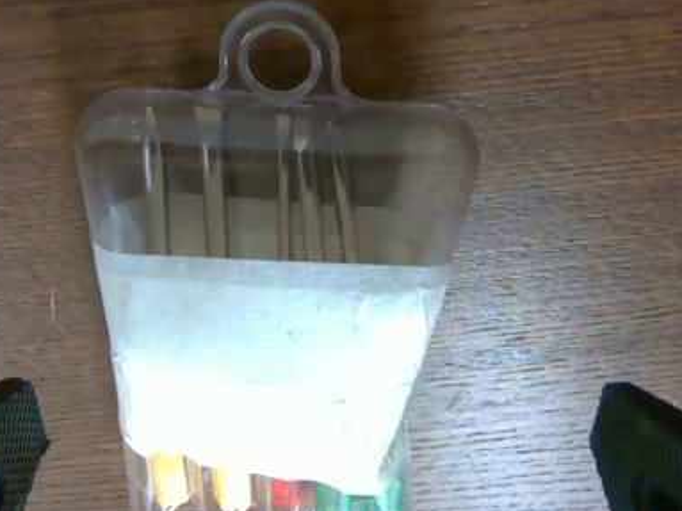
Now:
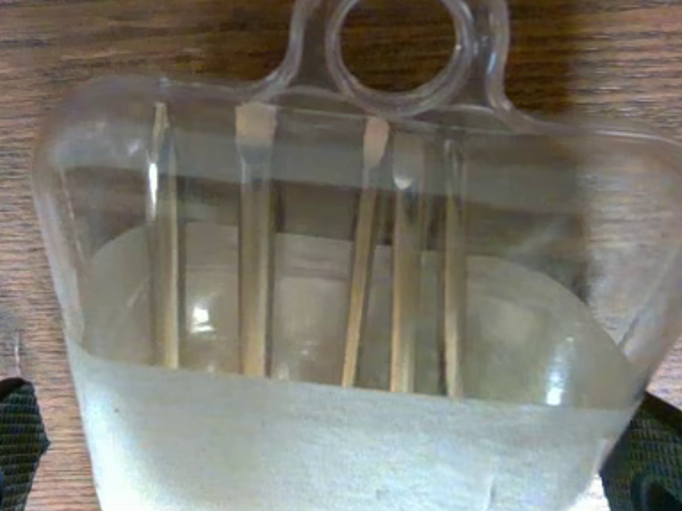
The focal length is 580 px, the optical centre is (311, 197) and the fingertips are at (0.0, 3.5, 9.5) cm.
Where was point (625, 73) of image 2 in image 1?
[451, 78]
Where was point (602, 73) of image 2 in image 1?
[436, 79]
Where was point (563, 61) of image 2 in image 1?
[408, 73]
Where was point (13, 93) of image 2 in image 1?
[54, 112]
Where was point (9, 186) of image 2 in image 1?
[49, 175]
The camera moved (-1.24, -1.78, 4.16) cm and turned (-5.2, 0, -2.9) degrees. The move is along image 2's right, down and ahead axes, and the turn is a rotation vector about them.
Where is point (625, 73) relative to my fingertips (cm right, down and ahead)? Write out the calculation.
Match in image 1: (451, 78)
Lens distortion: small
Without the rotation = (451, 78) rotated by (5.2, 0, 2.9) degrees = (461, 29)
Disparity in x = 461 - 625 = -164 px
Pixels from centre = 461 - 311 = 150 px
Depth = (focal length * move right - pixels from centre * move ahead) / disparity = (580 * (-1.24) - 150 * 4.16) / (-164) = (-719.2 - 624) / (-164) = -1343.2 / (-164) = 8.2 cm
Right of the camera = (x - centre x) * depth / focal length = (625 - 311) * 8.2 / 580 = 4.4 cm
Down from the camera = (y - centre y) * depth / focal length = (73 - 197) * 8.2 / 580 = -1.8 cm
From the fingertips = (right, down, depth) - fingertips = (4.4, -1.8, 8.2) - (0.0, 3.5, 9.5) = (4.4, -5.3, -1.3) cm
Between the fingers? no
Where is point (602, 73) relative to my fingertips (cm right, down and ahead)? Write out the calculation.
Match in image 1: (436, 79)
Lens distortion: small
Without the rotation = (436, 79) rotated by (5.2, 0, 2.9) degrees = (446, 30)
Disparity in x = 446 - 602 = -156 px
Pixels from centre = 446 - 311 = 135 px
Depth = (focal length * move right - pixels from centre * move ahead) / disparity = (580 * (-1.24) - 135 * 4.16) / (-156) = (-719.2 - 561.6) / (-156) = -1280.8 / (-156) = 8.2 cm
Right of the camera = (x - centre x) * depth / focal length = (602 - 311) * 8.2 / 580 = 4.1 cm
Down from the camera = (y - centre y) * depth / focal length = (73 - 197) * 8.2 / 580 = -1.8 cm
From the fingertips = (right, down, depth) - fingertips = (4.1, -1.8, 8.2) - (0.0, 3.5, 9.5) = (4.1, -5.3, -1.3) cm
Between the fingers? no
